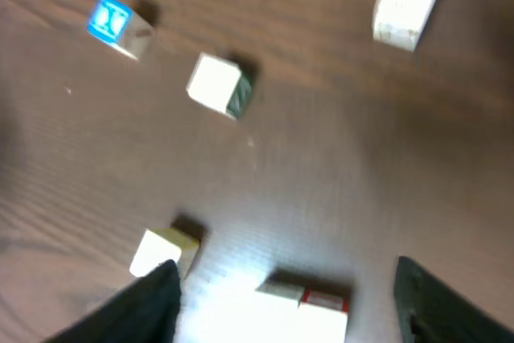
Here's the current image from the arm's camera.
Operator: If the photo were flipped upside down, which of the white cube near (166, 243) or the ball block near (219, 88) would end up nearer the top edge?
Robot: The white cube
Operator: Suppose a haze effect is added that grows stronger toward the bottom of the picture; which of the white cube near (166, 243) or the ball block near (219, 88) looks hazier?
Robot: The white cube
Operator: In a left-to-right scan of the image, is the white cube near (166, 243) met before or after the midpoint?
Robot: Before
